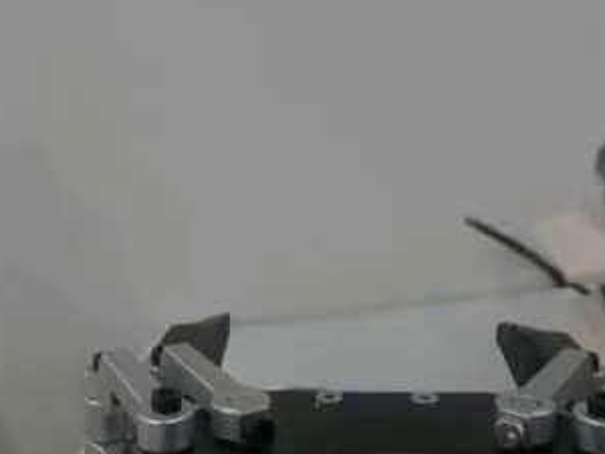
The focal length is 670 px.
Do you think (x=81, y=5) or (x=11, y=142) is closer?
(x=81, y=5)

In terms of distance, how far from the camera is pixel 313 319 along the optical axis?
71.8cm

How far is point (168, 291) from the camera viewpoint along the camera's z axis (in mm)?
730

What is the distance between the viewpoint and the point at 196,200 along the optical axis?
691 millimetres

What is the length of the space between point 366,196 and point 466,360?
0.186 meters

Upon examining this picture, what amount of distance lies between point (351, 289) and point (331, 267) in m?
0.033

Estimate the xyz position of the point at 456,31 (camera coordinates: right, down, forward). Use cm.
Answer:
(14.5, -18.3, 60.5)

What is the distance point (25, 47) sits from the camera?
2.133 feet

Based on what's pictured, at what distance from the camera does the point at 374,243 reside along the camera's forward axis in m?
0.690

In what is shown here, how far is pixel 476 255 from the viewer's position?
0.684m

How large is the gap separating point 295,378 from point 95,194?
28.1cm

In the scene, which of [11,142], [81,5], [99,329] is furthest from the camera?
[99,329]

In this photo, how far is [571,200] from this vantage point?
65.2 cm

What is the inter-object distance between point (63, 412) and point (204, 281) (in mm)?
243

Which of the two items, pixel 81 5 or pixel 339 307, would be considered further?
pixel 339 307

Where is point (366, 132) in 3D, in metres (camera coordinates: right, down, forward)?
(0.063, -0.094, 0.648)

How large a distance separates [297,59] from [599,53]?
0.937 feet

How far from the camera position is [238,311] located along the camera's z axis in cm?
73.1

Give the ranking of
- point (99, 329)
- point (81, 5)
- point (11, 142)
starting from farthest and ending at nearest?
point (99, 329) → point (11, 142) → point (81, 5)

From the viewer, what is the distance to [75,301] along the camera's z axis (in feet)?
2.442

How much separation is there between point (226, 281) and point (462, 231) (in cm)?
25.4

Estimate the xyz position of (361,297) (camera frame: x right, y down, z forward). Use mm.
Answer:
(64, 74, 713)
